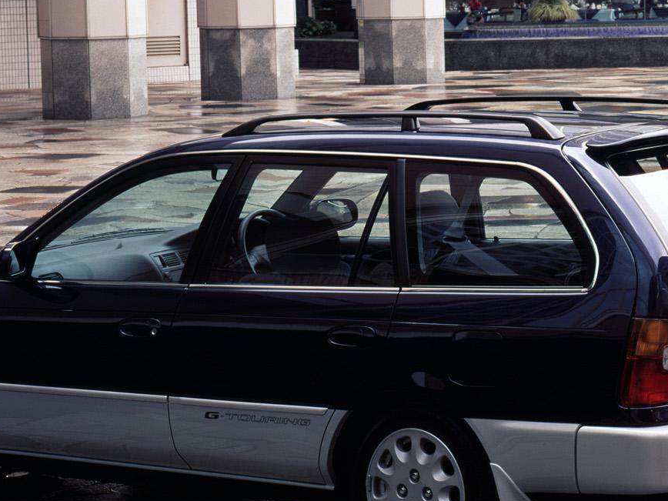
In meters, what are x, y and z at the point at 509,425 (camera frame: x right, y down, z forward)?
(0.53, 0.52, 6.07)

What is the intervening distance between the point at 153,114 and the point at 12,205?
10893 millimetres

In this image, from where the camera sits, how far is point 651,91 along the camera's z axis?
29099 millimetres

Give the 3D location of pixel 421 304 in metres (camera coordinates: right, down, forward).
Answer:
(0.27, 0.17, 6.31)

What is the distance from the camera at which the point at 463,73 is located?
122ft

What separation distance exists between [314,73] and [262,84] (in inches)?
358

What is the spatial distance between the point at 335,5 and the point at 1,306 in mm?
35859

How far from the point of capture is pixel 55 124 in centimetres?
2607

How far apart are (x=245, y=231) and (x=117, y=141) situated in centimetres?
1603

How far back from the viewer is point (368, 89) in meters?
30.8

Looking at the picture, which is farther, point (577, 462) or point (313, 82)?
point (313, 82)

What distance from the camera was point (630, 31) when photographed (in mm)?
39414

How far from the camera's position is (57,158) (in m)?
20.9

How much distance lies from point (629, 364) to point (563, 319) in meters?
0.25

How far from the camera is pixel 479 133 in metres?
6.57

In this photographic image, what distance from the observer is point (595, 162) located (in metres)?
6.22

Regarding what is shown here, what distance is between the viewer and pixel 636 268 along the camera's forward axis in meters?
5.96

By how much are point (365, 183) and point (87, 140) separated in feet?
54.9

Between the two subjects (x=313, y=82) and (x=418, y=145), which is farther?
(x=313, y=82)

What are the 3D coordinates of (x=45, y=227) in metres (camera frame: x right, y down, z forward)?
(-1.03, -0.08, 7.22)

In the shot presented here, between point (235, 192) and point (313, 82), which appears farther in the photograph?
point (313, 82)
